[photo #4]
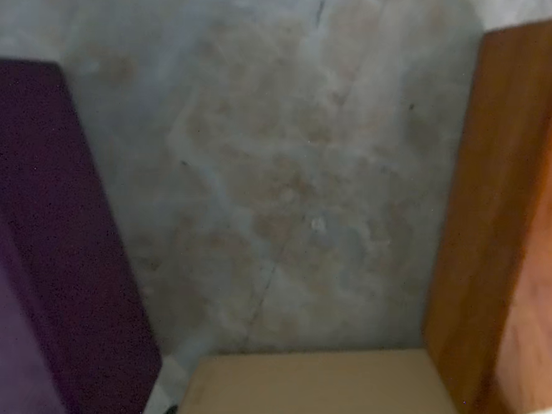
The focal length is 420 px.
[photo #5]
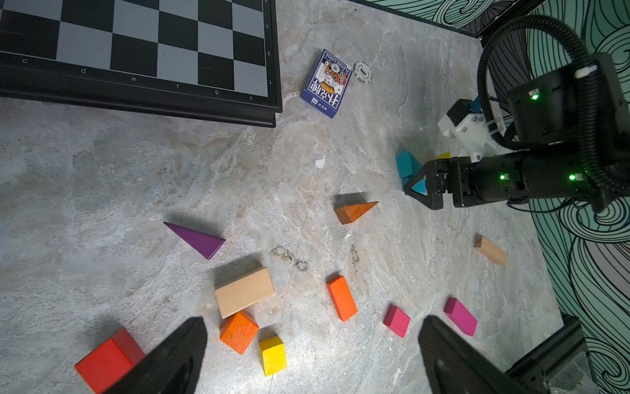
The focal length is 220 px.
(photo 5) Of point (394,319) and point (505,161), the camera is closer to point (505,161).
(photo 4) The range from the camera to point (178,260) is 9.4 centimeters.
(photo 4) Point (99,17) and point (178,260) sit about 4.7 centimeters from each other.
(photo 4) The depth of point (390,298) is 9.5 centimeters.
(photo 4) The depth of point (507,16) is 7.6 centimeters.
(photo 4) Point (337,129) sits 8.4 centimeters from the camera.
